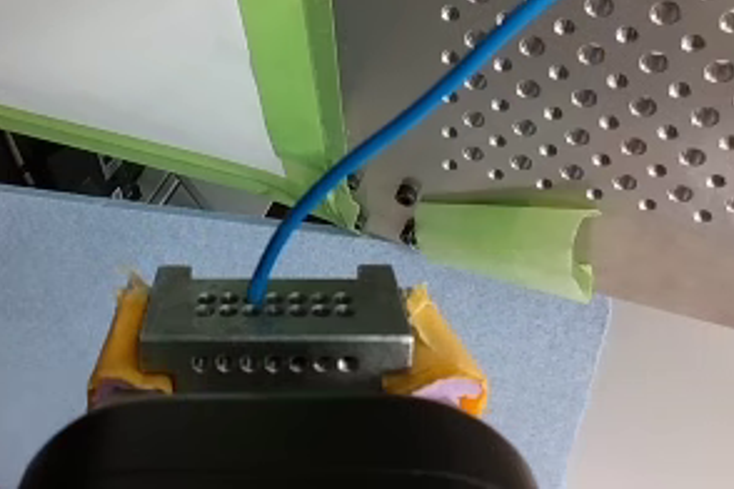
1. What does the green tape at pixel column 520, row 245 measure lengthwise in cm?
7.6 cm
2. What is the Euclidean distance between the white sheet at pixel column 96, row 38 and the green tape at pixel column 520, row 245 in cm?
23.5 cm
3. What distance is the white sheet at pixel column 96, row 38 from the camera at in cm?
39.2 cm
4. The green tape at pixel column 520, row 245 is how far from the camera in cm?
34.0 cm
